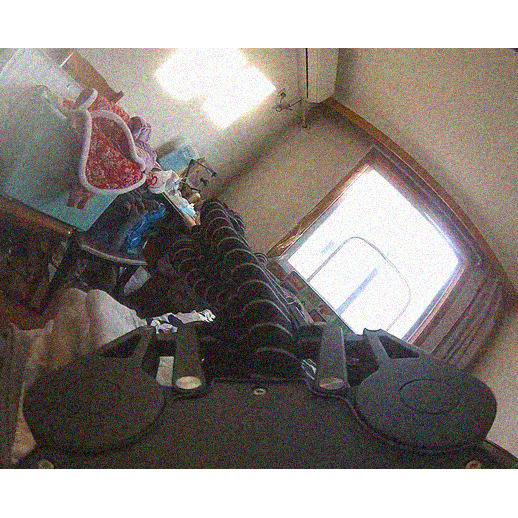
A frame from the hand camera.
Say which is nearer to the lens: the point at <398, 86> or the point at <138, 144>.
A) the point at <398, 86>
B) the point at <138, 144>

B) the point at <138, 144>

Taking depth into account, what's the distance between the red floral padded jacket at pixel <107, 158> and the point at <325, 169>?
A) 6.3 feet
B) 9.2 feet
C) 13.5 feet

A) 6.3 feet

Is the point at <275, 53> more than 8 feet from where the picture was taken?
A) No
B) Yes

A) No

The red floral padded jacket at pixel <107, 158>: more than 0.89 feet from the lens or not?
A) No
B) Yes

B) Yes

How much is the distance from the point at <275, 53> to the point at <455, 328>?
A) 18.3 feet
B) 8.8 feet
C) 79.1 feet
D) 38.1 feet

B) 8.8 feet

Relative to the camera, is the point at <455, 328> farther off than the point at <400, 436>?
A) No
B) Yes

B) Yes

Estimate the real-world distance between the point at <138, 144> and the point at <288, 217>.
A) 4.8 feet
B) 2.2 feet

A) 4.8 feet

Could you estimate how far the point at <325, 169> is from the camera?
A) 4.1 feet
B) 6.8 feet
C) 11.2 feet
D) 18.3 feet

B) 6.8 feet

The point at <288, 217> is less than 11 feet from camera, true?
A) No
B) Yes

B) Yes

